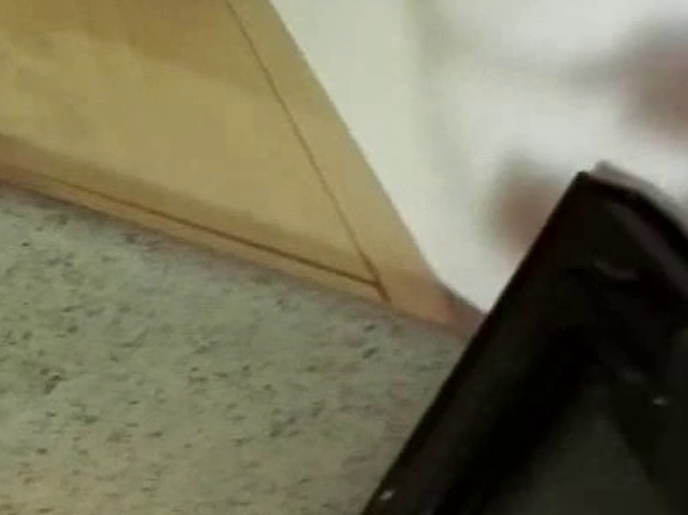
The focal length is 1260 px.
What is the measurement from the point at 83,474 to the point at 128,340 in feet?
0.292

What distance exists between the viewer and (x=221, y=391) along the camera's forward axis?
0.642 metres

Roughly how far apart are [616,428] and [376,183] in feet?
1.292

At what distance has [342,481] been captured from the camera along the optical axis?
703mm

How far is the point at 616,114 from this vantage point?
740mm

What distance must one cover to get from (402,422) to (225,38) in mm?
469

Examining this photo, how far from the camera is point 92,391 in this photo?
2.026 ft

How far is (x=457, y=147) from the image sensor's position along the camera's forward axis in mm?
870

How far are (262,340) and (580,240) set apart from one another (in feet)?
0.508

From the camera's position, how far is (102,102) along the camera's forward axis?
2.623 feet

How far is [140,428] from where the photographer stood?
0.641 m

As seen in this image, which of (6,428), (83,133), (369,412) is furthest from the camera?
(83,133)

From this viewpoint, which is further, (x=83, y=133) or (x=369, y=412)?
(x=83, y=133)

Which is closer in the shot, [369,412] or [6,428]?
[6,428]

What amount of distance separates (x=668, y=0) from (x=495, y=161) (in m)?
0.146

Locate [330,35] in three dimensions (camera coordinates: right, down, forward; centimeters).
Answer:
(-1.4, -18.9, 109.1)

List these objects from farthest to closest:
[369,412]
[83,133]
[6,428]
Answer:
[83,133] > [369,412] > [6,428]

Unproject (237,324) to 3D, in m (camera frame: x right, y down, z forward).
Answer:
(-0.053, 0.033, 0.621)

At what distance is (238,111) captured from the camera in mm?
921

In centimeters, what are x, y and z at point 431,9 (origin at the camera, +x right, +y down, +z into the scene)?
(6.1, -18.1, 95.0)

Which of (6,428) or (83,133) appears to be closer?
(6,428)

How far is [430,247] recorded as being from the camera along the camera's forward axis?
86.5 centimetres

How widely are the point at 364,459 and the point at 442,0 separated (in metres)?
0.390
